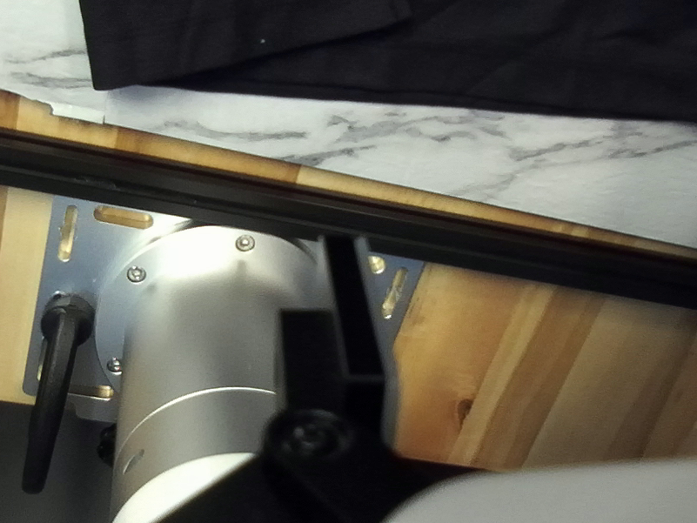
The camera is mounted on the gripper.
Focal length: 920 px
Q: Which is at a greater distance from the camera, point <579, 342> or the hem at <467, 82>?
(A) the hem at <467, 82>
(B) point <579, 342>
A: (B)
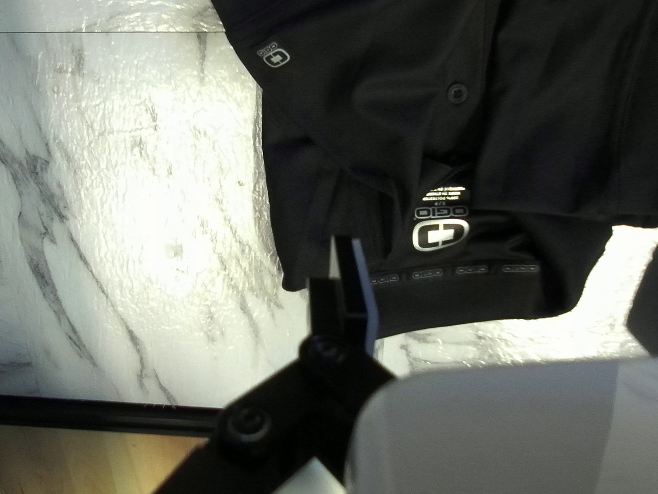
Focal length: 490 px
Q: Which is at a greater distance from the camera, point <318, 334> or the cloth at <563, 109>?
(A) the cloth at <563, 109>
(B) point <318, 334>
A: (A)
